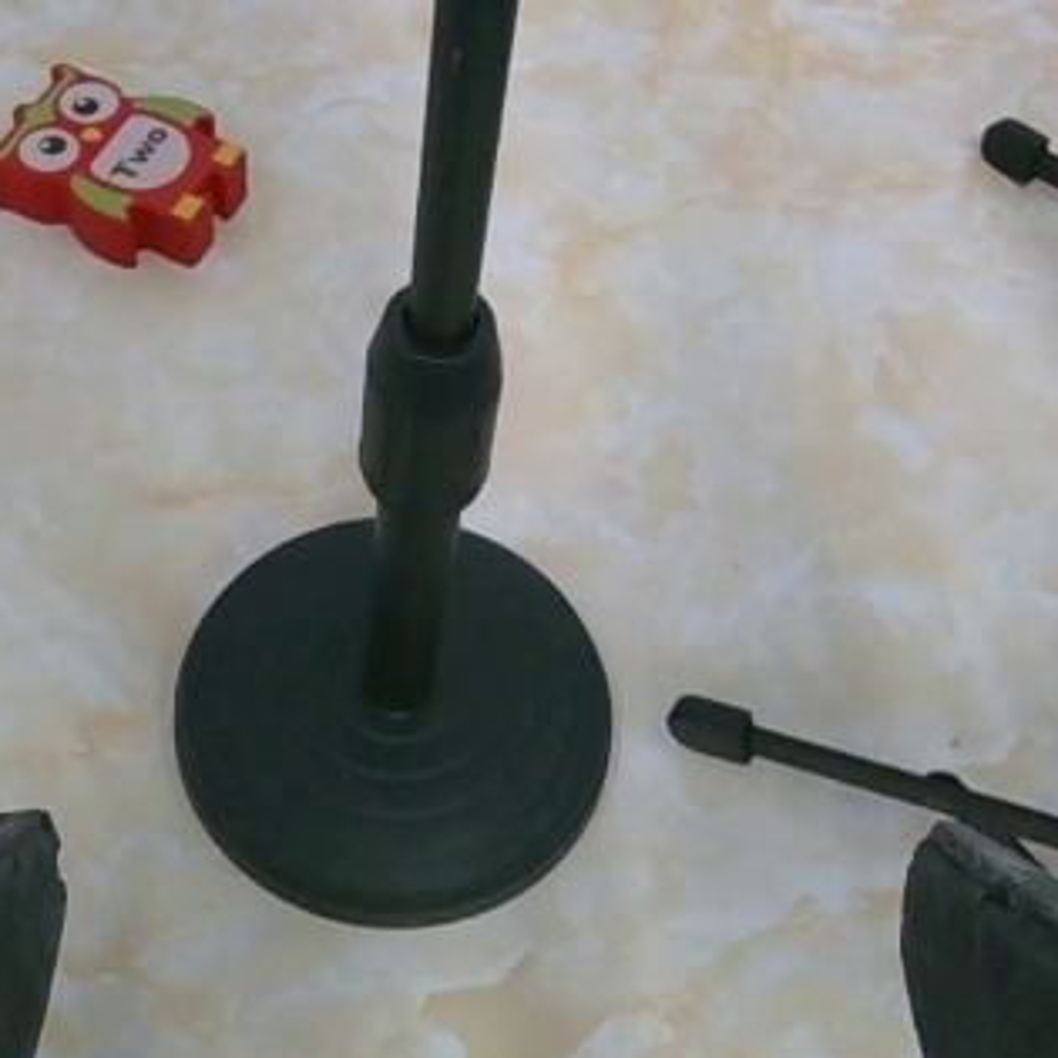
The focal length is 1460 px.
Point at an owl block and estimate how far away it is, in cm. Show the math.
Position in the image: (112, 166)
Edge pixels: (14, 115), (222, 216)
Span in pixels = sqrt((222 - 14)^2 + (216 - 115)^2) = 231 px
Real span: about 7.1 cm
Depth = focal length * real span / span in pixels = 1460 * 7.1 / 231 = 44.9 cm
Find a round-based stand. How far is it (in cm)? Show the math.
Position in the image: (398, 821)
Edge pixels: (176, 723), (609, 723)
Span in pixels = 609 - 176 = 433 px
Real span: about 10.7 cm
Depth = focal length * real span / span in pixels = 1460 * 10.7 / 433 = 36.1 cm
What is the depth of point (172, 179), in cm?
43.0
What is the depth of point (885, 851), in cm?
37.0
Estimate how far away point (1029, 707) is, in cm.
39.4
